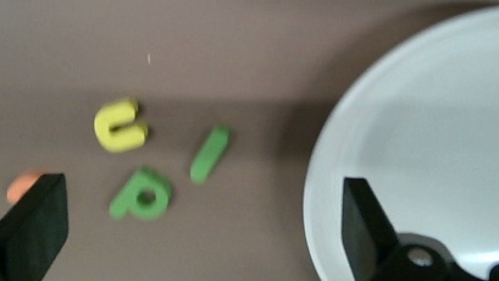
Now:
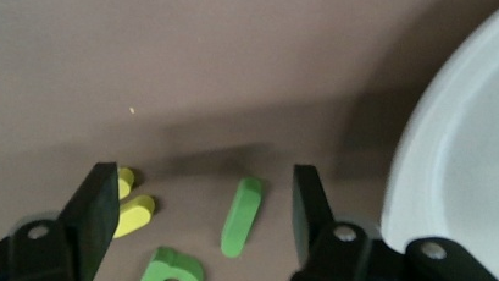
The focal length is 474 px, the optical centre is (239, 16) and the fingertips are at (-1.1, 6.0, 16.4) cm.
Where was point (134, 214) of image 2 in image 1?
[133, 134]
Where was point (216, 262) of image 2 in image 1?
[184, 184]
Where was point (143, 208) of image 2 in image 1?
[140, 130]
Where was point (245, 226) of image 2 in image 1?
[211, 162]
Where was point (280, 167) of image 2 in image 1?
[244, 122]
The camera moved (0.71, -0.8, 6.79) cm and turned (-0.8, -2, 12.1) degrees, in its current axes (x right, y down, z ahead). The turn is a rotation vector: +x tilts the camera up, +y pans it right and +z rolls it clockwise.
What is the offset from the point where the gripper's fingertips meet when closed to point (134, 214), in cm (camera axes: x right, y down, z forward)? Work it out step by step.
Same point in image 1: (133, 134)
Lens distortion: small
Corrected for the turn = (133, 134) rotated by (0.8, 2, -12.1) degrees = (177, 144)
Shift in y = 144 − 214 = -70 px
Pixels from centre = 144 − 16 = 128 px
Depth = (focal length × move down − pixels from centre × move ahead) ÷ shift = (474 × (-0.8) − 128 × 6.79) ÷ (-70) = (-379.2 − 869.12) ÷ (-70) = -1248.32 ÷ (-70) = 17.8 cm
Right of the camera = (x − centre x) × depth ÷ focal length = (134 − 239) × 17.8 ÷ 474 = -3.9 cm
Down from the camera = (y − centre y) × depth ÷ focal length = (214 − 16) × 17.8 ÷ 474 = 7.4 cm
From the fingertips = (right, down, depth) − fingertips = (-3.9, 7.4, 17.8) − (-1.1, 6.0, 16.4) = (-2.8, 1.4, 1.4) cm
If I closed now, would that point be between the fingertips? maybe
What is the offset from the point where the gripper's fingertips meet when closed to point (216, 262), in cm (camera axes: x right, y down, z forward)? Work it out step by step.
Same point in image 1: (184, 184)
Lens distortion: small
Corrected for the turn = (184, 184) rotated by (0.8, 2, -12.1) degrees = (236, 182)
Shift in y = 182 − 262 = -80 px
Pixels from centre = 182 − 16 = 166 px
Depth = (focal length × move down − pixels from centre × move ahead) ÷ shift = (474 × (-0.8) − 166 × 6.79) ÷ (-80) = (-379.2 − 1127.14) ÷ (-80) = -1506.34 ÷ (-80) = 18.8 cm
Right of the camera = (x − centre x) × depth ÷ focal length = (216 − 239) × 18.8 ÷ 474 = -0.9 cm
Down from the camera = (y − centre y) × depth ÷ focal length = (262 − 16) × 18.8 ÷ 474 = 9.8 cm
From the fingertips = (right, down, depth) − fingertips = (-0.9, 9.8, 18.8) − (-1.1, 6.0, 16.4) = (0.2, 3.8, 2.4) cm
If I closed now, would that point be between the fingertips? no
